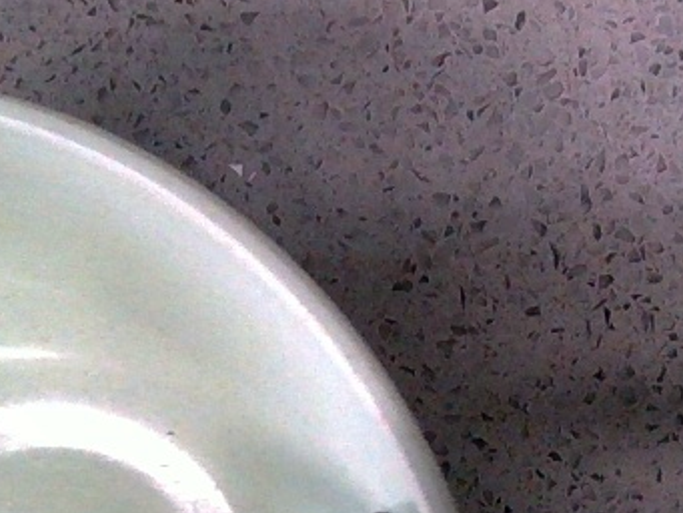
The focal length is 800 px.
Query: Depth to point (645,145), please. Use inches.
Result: Maybe 5.2 in.
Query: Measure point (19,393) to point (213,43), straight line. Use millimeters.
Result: I'd say 65 mm.
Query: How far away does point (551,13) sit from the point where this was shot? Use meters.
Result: Maybe 0.137 m.
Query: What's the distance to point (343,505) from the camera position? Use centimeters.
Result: That's 10.9 cm.
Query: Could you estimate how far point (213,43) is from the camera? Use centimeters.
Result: 14.1 cm or so.
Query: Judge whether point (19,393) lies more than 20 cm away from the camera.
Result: No
